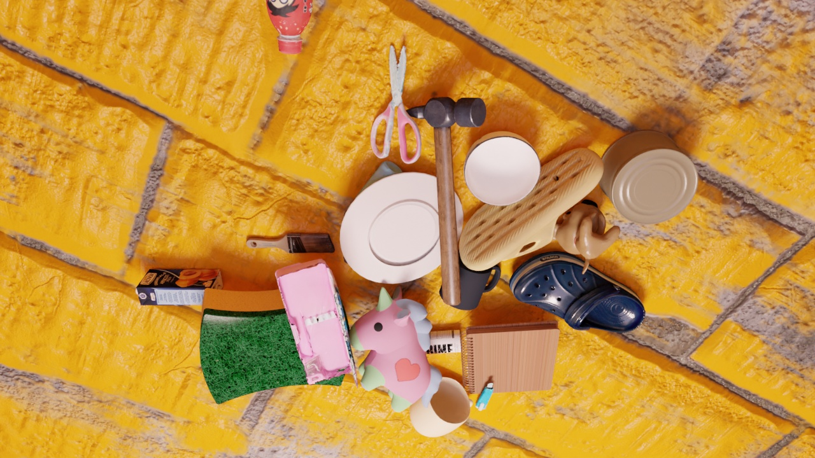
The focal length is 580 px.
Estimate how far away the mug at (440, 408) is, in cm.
113.3
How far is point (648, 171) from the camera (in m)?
0.85
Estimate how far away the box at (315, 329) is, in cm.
92.7
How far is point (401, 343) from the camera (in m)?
0.96
